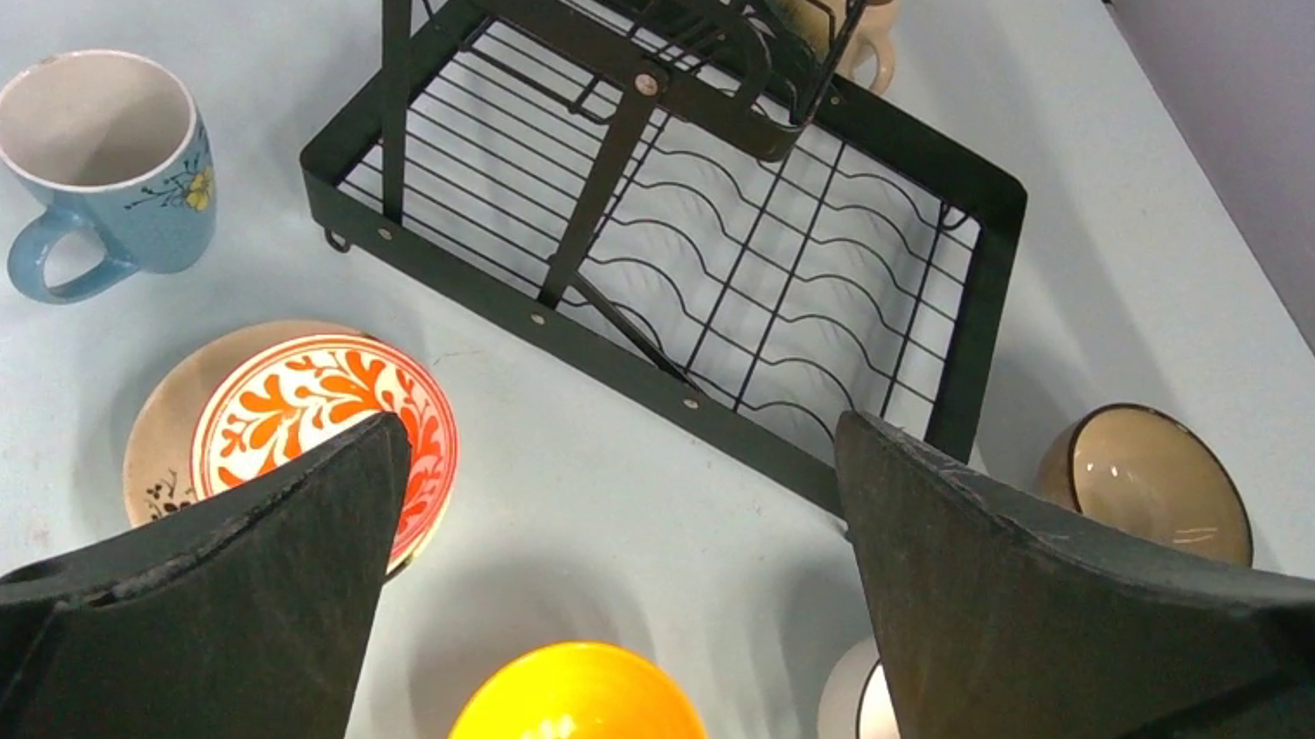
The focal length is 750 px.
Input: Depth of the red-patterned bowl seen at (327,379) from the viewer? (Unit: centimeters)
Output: 37.8 cm from the camera.
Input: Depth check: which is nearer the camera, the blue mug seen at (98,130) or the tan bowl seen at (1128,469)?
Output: Looks like the blue mug.
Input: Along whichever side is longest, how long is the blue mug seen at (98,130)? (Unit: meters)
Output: Looks like 0.113 m.
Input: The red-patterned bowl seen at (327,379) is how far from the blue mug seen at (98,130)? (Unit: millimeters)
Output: Best guess: 177 mm.
